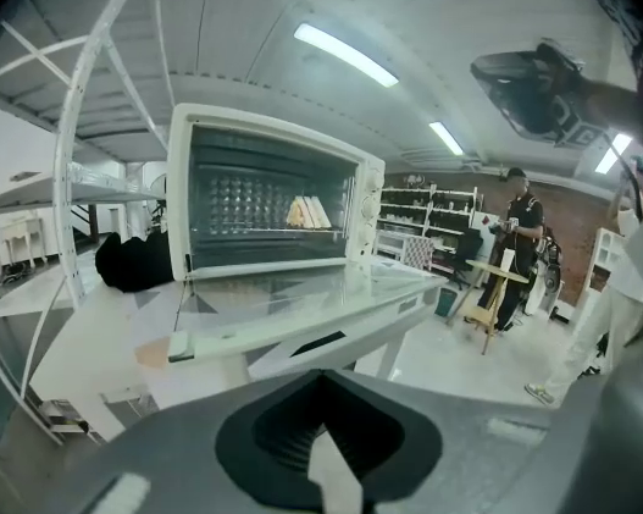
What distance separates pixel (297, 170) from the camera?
37.4cm.

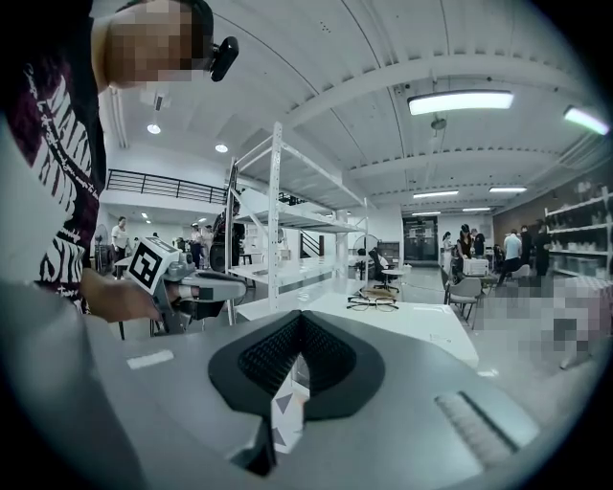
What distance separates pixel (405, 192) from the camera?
401.9cm.

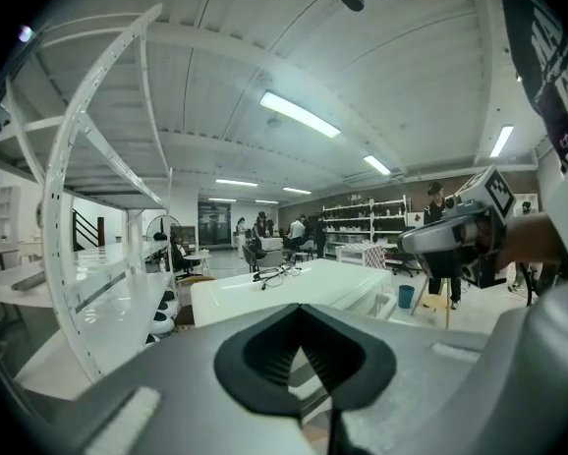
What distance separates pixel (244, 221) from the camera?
516.9cm.

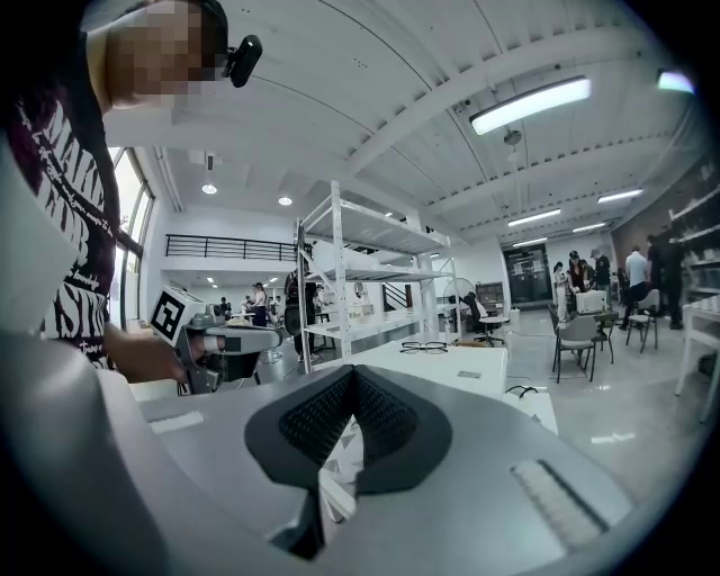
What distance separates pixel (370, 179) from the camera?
207.1cm.

